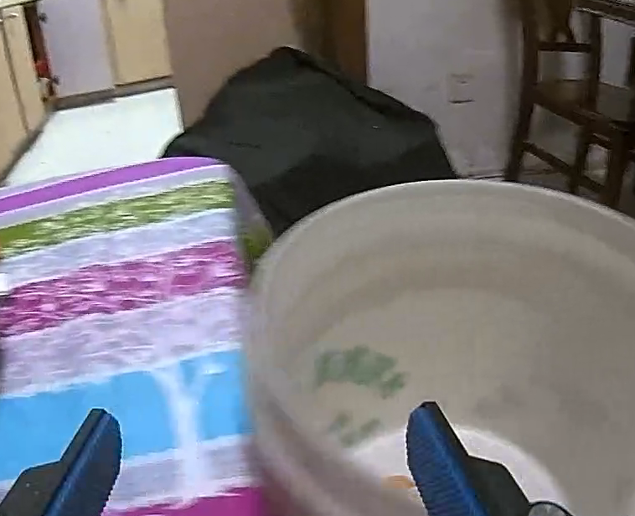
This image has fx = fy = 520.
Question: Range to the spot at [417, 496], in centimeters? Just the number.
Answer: 13.8

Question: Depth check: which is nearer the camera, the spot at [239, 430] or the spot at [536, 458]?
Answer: spot at [239, 430]

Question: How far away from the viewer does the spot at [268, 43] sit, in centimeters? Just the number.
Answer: 157.8

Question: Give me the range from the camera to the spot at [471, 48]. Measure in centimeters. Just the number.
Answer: 145.6

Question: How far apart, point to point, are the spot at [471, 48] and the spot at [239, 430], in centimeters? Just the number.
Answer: 152.0

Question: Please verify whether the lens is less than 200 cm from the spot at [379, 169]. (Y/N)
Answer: Y

